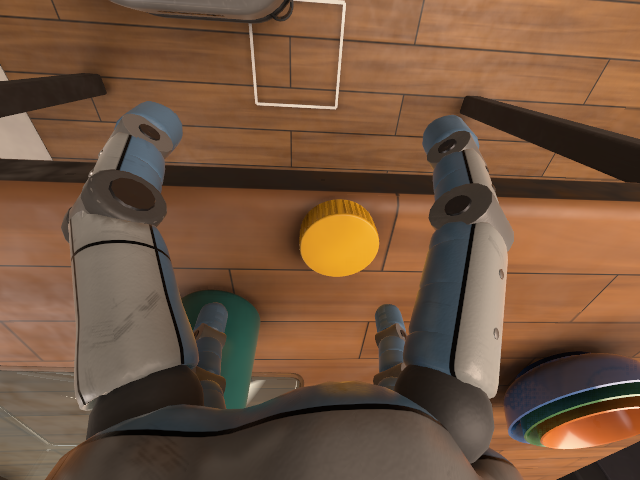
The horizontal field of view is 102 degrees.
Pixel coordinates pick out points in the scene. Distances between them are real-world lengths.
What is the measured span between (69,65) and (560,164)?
171.8 centimetres

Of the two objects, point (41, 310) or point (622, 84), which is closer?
point (41, 310)

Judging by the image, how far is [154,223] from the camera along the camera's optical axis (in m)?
0.057

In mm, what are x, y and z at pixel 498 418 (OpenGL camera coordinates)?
(254, -254, -371)

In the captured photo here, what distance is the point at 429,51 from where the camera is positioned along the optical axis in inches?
31.07

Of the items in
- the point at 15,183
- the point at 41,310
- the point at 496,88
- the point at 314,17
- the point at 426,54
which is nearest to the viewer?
the point at 15,183

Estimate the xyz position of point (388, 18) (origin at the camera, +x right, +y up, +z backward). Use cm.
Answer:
(19.5, 62.9, -74.0)

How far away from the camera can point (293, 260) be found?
0.603ft

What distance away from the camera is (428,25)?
0.753m

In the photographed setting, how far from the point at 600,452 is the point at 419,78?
0.996 m

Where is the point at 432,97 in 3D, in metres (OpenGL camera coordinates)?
(0.373, 0.472, -0.863)

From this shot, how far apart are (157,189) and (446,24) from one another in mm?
1004

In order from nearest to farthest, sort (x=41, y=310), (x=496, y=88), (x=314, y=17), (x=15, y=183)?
(x=15, y=183) < (x=41, y=310) < (x=314, y=17) < (x=496, y=88)

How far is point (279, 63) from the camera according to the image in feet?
2.600

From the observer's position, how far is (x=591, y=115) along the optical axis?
0.915 metres

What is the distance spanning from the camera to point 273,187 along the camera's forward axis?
0.162 m

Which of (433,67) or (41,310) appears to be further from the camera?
(433,67)

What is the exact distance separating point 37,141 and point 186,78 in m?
0.585

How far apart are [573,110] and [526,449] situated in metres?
1.063

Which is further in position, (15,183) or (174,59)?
(174,59)

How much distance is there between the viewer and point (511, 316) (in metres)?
0.232

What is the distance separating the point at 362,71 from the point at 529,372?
0.862m

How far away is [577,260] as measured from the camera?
7.65 inches
